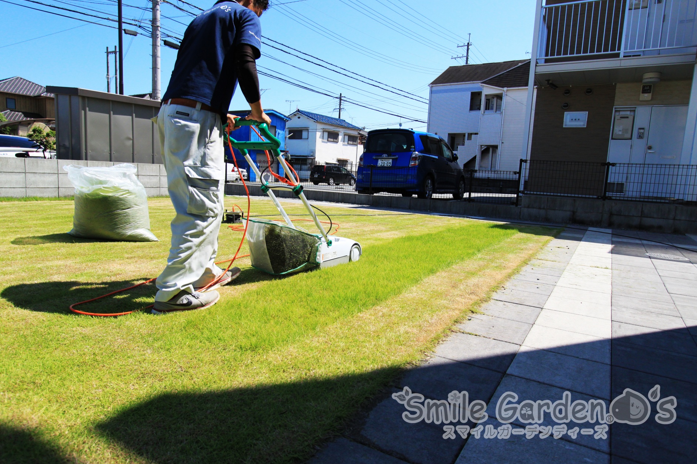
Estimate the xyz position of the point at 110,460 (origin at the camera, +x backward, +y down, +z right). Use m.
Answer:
(-1.21, 0.67, -0.70)

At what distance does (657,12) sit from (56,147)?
1429 cm

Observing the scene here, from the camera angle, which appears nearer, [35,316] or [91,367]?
[91,367]

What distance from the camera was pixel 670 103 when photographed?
10.0 m

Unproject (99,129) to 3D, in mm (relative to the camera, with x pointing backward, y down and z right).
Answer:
(-9593, -2397, -5827)

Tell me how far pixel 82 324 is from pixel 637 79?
12.6 metres

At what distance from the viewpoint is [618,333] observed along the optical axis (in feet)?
8.19

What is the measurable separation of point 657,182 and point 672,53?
3.01m

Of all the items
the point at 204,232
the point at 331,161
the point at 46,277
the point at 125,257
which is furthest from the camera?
the point at 331,161

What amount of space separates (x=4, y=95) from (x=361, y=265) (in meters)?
49.6

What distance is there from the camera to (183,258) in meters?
2.38

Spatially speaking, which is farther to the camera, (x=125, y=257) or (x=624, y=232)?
(x=624, y=232)

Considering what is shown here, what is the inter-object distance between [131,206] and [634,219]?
8929mm

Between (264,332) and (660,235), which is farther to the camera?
(660,235)

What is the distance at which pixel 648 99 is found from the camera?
10.3 meters

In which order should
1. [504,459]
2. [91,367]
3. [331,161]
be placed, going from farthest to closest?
1. [331,161]
2. [91,367]
3. [504,459]

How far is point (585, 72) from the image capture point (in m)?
9.92

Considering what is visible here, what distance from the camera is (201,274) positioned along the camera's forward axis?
253cm

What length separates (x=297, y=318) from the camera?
7.76ft

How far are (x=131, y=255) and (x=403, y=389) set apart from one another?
3.11m

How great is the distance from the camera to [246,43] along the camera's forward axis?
2.39 meters

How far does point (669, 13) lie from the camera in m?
9.45

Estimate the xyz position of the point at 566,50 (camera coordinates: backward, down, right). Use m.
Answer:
(-10.80, -4.80, 5.75)
